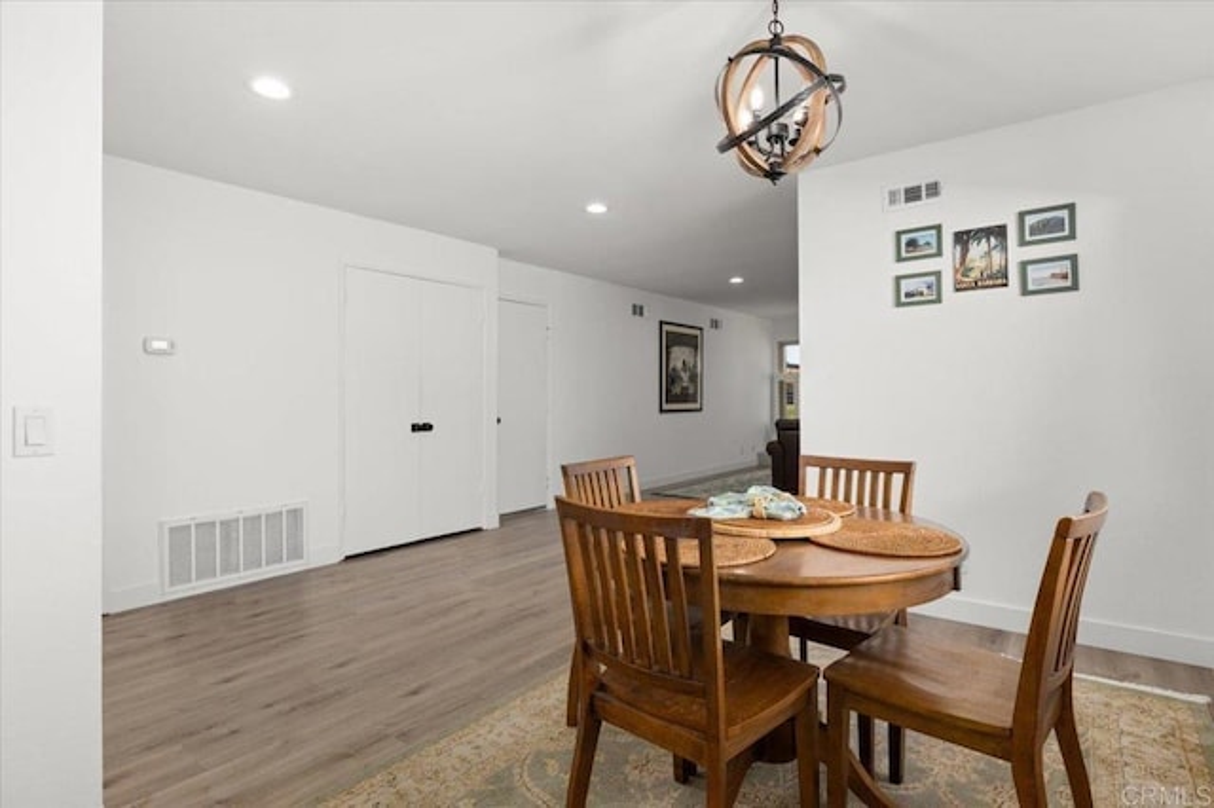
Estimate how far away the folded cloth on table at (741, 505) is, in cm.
201.6
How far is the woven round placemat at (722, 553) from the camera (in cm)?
159.7
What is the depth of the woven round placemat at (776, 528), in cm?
181.3
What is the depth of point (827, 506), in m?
2.258
